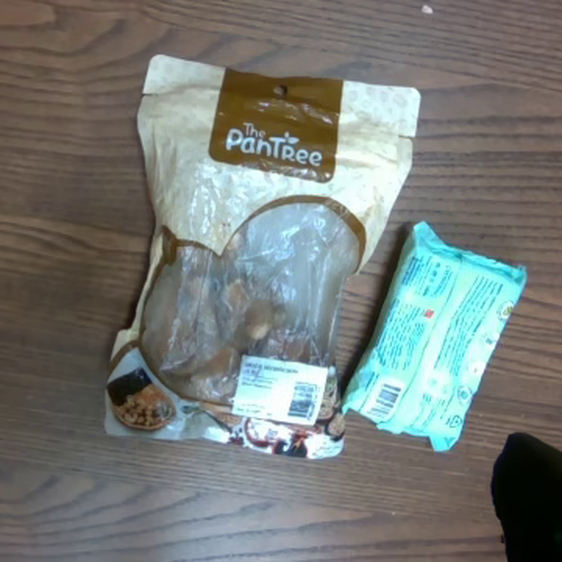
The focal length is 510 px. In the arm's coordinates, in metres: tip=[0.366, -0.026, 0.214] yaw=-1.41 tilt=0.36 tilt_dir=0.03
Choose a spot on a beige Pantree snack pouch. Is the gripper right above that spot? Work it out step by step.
Beige Pantree snack pouch: pixel (278, 153)
Going straight down, the gripper lands at: (206, 306)
Error right in the picture ≈ 0.039 m
Error up in the picture ≈ 0.085 m
Picture right, in the arm's axes = (cos(yaw), sin(yaw)) = (cos(-1.41), sin(-1.41)) = (0.160, -0.987)
Picture up, in the arm's axes = (-sin(yaw), cos(yaw)) = (0.987, 0.160)
Move = error right * picture right + error up * picture up = 0.039 * (0.160, -0.987) + 0.085 * (0.987, 0.160) = (0.090, -0.025) m
New position = tip + move = (0.366, -0.026) + (0.090, -0.025) = (0.456, -0.051) m
Distance to move = sqrt(0.090^2 + (-0.025)^2) = 0.093 m
Lined up (within 0.02 m)? 0.093 >= 0.02, so no
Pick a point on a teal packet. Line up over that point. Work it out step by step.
Teal packet: pixel (456, 289)
Going straight down, the gripper lands at: (206, 306)
Error right in the picture ≈ 0.144 m
Error up in the picture ≈ 0.010 m
Picture right, in the arm's axes = (cos(yaw), sin(yaw)) = (cos(-1.41), sin(-1.41)) = (0.160, -0.987)
Picture up, in the arm's axes = (-sin(yaw), cos(yaw)) = (0.987, 0.160)
Move = error right * picture right + error up * picture up = 0.144 * (0.160, -0.987) + 0.010 * (0.987, 0.160) = (0.033, -0.141) m
New position = tip + move = (0.366, -0.026) + (0.033, -0.141) = (0.399, -0.167) m
Distance to move = sqrt(0.033^2 + (-0.141)^2) = 0.145 m
Already lined up (within 0.02 m)? 0.145 >= 0.02, so no
